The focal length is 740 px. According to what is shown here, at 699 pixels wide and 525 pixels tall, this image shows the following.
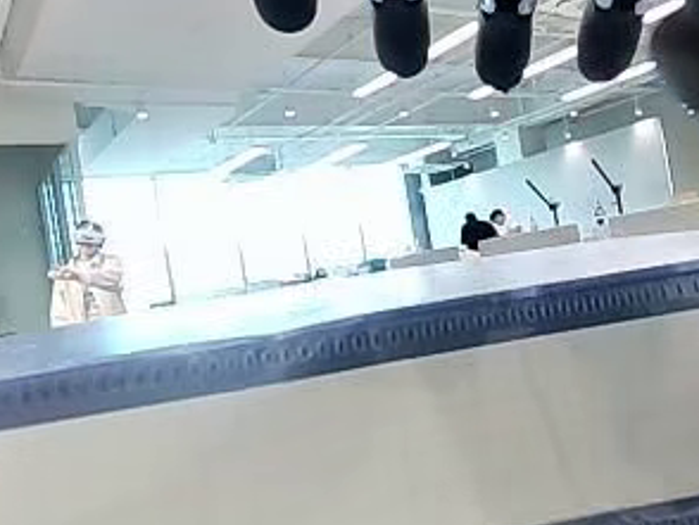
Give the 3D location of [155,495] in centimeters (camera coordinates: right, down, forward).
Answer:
(-2.5, 3.1, 10.5)

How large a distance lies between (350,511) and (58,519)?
3.8 cm

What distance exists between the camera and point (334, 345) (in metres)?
0.11

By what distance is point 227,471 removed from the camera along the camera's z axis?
106mm

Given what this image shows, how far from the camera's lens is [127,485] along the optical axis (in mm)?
104

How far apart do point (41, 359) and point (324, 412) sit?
0.04m

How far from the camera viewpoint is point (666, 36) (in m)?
0.07

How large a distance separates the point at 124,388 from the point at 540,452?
5.9 cm

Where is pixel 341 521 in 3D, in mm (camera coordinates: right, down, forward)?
(-1, 37, 108)

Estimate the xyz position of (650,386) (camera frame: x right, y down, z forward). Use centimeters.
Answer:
(4.6, 1.9, 10.8)

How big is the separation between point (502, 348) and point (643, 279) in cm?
2.5

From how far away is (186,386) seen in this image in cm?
10.5

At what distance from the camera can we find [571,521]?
107 millimetres

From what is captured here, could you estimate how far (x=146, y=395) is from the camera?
10.4 cm

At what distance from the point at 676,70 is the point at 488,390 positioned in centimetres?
5.8

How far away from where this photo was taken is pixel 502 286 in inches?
4.74

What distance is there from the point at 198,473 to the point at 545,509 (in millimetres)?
50

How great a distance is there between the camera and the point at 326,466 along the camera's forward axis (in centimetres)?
10.7
